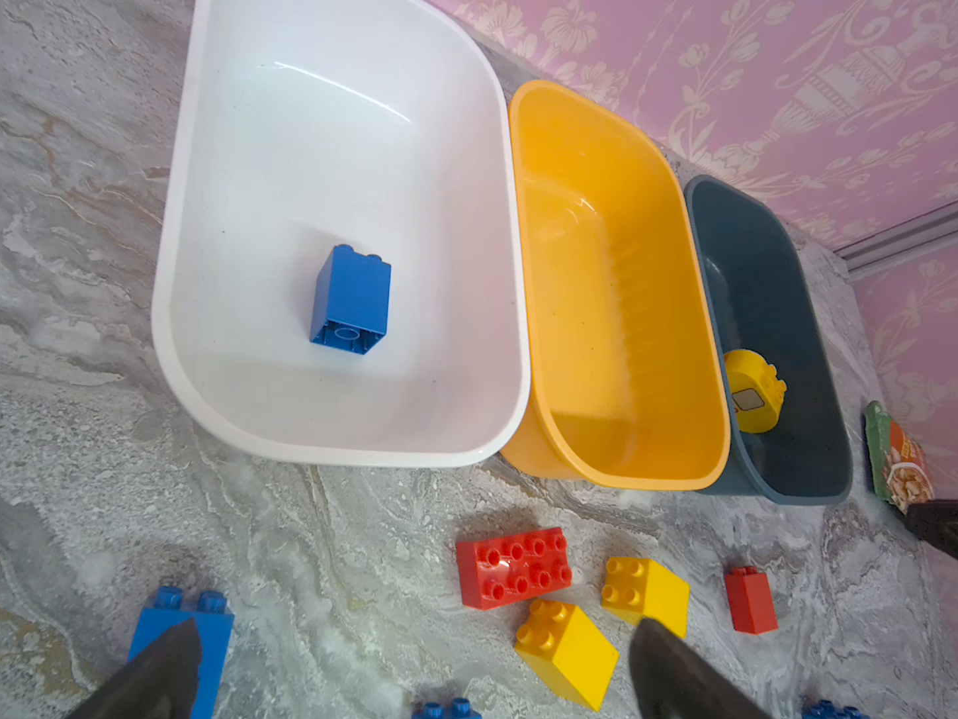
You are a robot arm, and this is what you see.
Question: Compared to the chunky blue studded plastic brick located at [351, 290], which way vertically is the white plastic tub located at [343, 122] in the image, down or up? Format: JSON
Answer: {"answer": "up"}

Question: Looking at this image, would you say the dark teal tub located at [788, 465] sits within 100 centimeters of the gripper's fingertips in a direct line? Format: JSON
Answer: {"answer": true}

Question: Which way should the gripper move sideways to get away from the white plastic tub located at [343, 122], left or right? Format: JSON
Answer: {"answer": "right"}

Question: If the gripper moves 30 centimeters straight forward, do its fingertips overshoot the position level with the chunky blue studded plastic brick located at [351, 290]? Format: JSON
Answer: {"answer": true}

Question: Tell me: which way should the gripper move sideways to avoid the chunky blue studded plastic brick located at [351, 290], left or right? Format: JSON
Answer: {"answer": "right"}

